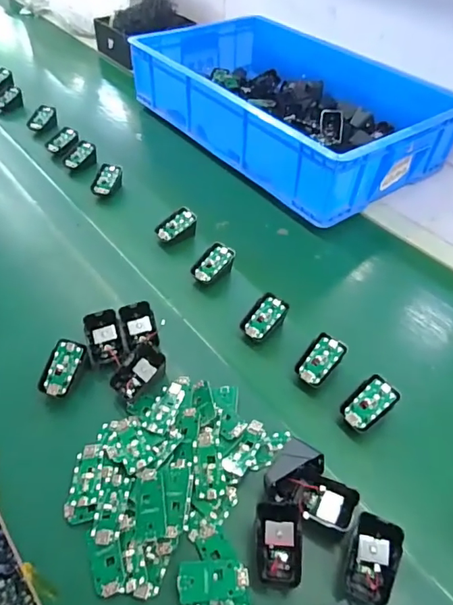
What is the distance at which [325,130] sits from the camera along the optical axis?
38.43 inches

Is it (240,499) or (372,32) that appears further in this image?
(372,32)

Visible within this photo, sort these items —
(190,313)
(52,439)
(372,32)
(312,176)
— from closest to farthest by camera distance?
(52,439) → (190,313) → (312,176) → (372,32)

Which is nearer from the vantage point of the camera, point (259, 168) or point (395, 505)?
point (395, 505)

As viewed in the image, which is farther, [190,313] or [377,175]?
[377,175]

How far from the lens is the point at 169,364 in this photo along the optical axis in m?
0.604

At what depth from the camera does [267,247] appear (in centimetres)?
77.9

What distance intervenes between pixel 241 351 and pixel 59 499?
27.2 centimetres

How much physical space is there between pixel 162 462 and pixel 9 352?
0.260 meters

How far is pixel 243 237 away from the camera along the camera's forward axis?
793mm

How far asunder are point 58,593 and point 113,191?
2.126 feet

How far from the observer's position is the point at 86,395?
577mm

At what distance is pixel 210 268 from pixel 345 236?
25.3 centimetres

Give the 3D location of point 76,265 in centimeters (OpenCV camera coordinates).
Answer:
(-23.6, -5.9, 72.4)

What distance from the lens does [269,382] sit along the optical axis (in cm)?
59.4

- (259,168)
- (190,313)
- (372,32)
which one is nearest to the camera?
(190,313)

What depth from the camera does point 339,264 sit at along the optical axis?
763 millimetres

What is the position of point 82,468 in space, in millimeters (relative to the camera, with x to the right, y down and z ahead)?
(-158, 181, 521)

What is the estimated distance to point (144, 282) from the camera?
0.702m

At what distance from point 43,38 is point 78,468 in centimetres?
173.3

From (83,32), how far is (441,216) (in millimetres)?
1261

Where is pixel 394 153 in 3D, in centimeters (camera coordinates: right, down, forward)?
(28.5, -25.3, 76.9)

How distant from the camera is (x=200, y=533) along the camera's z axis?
481mm
